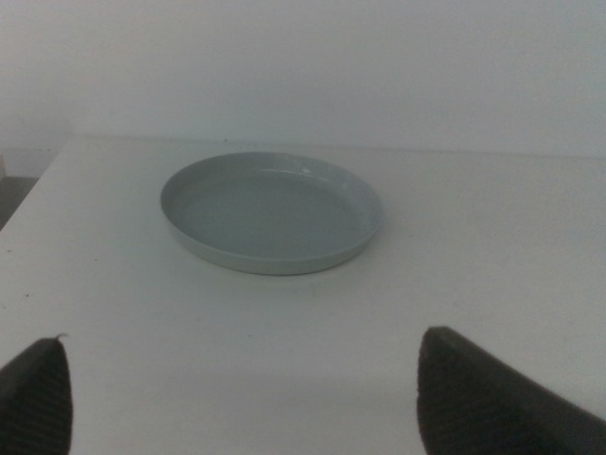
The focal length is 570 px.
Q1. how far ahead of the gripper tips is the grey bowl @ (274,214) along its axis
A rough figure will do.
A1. ~35 centimeters.

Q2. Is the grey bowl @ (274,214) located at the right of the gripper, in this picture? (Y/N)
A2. Y.

